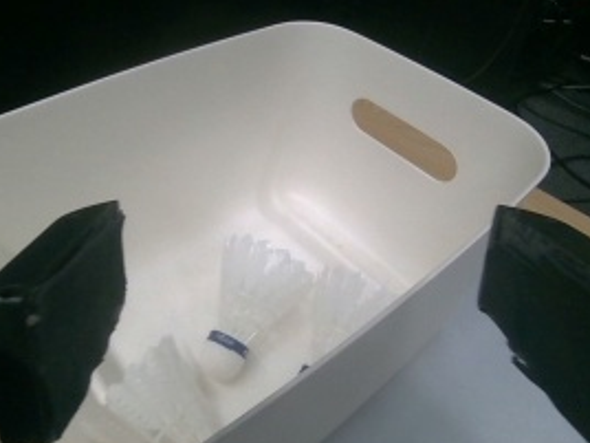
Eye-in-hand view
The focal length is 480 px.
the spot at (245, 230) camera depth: 37.2 cm.
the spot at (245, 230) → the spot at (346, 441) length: 16.6 cm.
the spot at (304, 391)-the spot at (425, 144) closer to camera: The spot at (304, 391).
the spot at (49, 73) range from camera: 104.2 cm.
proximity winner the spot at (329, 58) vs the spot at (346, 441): The spot at (346, 441).
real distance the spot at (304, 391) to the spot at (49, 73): 112.2 cm.
